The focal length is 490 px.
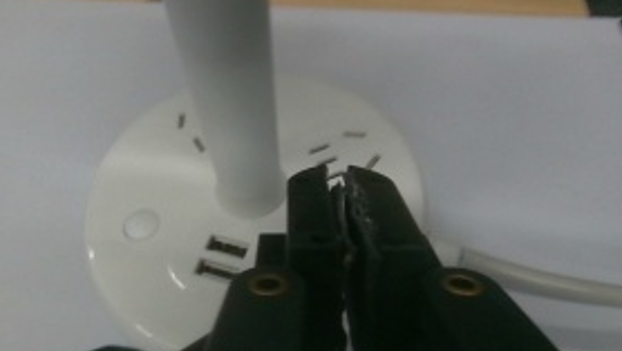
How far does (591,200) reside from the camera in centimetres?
20.1

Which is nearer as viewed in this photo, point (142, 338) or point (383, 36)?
point (142, 338)

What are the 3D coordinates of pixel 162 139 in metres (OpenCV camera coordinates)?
(-0.056, -0.014, 0.182)

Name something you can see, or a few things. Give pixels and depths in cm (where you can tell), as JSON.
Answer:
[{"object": "small round button", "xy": [142, 224], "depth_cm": 16.0}, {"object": "stem", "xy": [218, 59], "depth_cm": 11.2}, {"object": "white cable", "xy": [598, 289]}]

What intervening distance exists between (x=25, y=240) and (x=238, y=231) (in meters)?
0.096

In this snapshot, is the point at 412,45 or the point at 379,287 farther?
the point at 412,45

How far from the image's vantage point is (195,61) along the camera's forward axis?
0.373 feet

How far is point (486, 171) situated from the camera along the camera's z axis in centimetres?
21.0

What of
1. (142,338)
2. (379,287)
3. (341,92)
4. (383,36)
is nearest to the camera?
(379,287)

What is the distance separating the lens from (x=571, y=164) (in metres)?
0.212

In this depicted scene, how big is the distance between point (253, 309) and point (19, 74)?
238mm

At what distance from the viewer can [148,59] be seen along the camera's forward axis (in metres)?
0.250

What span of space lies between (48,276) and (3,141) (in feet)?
0.257

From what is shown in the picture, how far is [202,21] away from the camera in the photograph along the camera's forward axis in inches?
4.09

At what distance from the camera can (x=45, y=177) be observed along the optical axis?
207mm

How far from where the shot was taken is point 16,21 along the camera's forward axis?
268 mm

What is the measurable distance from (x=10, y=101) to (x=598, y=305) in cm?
26.8

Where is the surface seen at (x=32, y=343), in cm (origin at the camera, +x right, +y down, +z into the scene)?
(-9.9, 6.0, 16.6)
